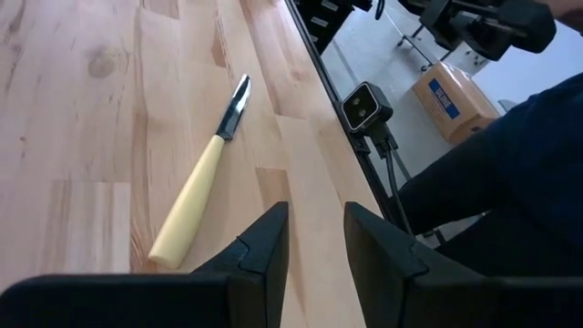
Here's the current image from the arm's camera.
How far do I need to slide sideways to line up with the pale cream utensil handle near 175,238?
Approximately 0.080 metres to the left.
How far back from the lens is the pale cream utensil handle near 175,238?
It's about 0.173 metres away.
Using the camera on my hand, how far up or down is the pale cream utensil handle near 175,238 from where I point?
Around 0.043 metres down, I think.
